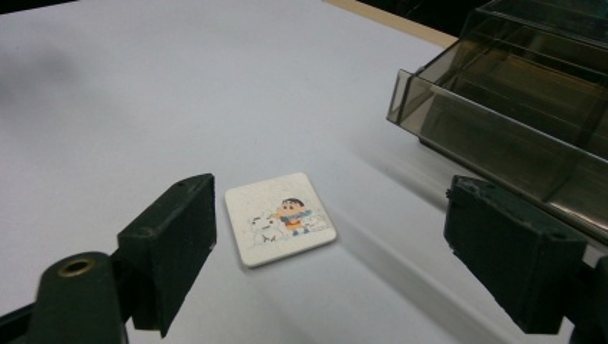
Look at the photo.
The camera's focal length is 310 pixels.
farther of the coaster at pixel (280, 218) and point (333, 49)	point (333, 49)
